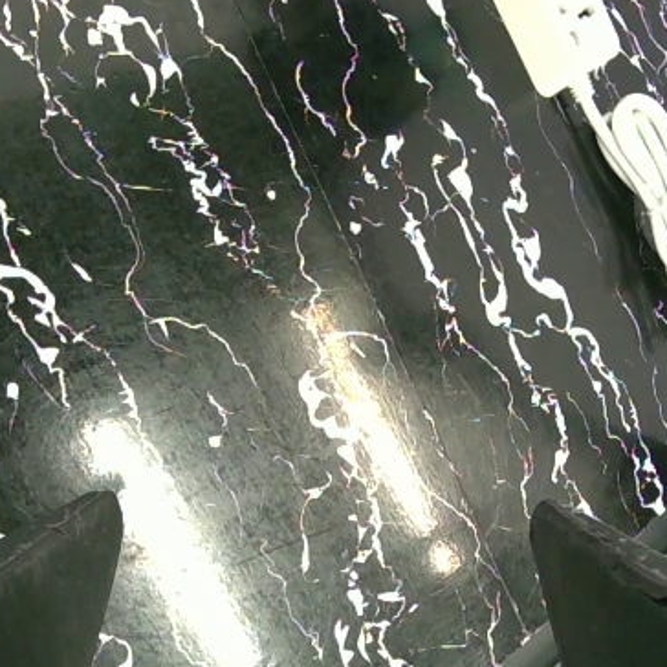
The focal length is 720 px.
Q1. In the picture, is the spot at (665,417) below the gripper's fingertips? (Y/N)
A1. N.

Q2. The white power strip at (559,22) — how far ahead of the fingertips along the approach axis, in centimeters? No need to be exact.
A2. Roughly 37cm ahead of the tips.

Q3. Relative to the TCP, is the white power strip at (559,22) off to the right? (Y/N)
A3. Y.

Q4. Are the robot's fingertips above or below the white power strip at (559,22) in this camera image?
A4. In the camera image, the robot's fingertips are below the white power strip at (559,22).

